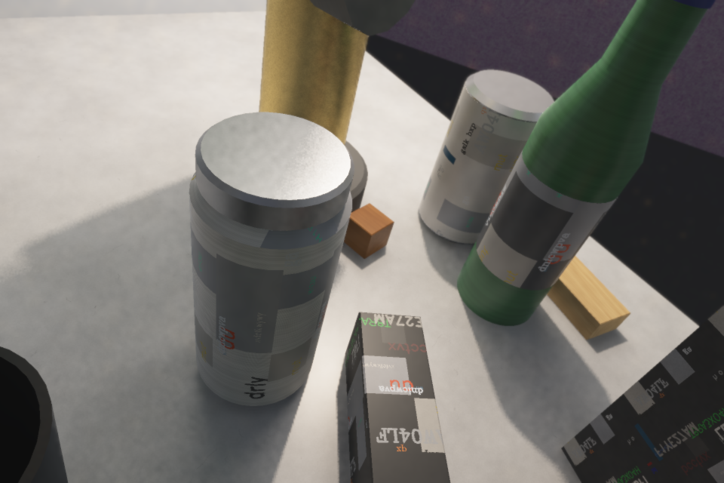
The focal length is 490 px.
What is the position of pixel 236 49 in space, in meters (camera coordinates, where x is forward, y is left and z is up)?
(0.565, 0.144, 0.220)

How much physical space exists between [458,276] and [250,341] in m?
0.19

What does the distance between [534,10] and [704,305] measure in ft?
5.59

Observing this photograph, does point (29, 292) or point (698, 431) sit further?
point (29, 292)

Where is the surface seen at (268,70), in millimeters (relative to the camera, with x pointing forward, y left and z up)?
(314, 60, 109)

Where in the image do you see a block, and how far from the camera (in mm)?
(368, 230), 352 mm

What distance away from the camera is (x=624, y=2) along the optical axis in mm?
2465

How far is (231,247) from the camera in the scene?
183mm

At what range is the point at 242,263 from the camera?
7.37 inches

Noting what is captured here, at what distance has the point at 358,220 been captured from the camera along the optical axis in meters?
0.36

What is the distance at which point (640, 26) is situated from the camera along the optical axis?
22.7 centimetres

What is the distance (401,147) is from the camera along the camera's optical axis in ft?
1.60

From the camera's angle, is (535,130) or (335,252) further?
(535,130)

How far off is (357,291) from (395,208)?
0.10m

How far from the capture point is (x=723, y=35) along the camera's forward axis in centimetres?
241.5

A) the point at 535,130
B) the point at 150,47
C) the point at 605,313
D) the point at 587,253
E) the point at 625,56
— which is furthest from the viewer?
the point at 150,47

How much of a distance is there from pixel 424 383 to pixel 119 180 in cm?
27.4

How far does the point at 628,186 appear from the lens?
2.30 m
